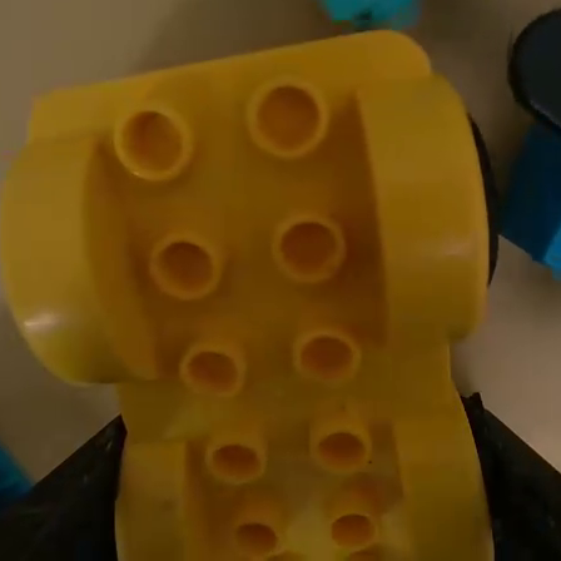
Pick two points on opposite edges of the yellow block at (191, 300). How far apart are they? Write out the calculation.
Actual size ~ 5.5 cm
Edges: (9, 303), (486, 296)
Size in the image = sqrt((486 - 9)**2 + (303 - 296)**2) = 477 px
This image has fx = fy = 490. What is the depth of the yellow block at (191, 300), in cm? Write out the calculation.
Depth = focal length * actual size / size in the image = 490 * 5.5 / 477 = 5.6 cm
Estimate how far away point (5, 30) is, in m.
0.083
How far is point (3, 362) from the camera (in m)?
0.103
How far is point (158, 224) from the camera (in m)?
0.061
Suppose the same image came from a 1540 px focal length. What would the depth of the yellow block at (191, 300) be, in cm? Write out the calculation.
Depth = focal length * actual size / size in the image = 1540 * 5.5 / 477 = 17.8 cm
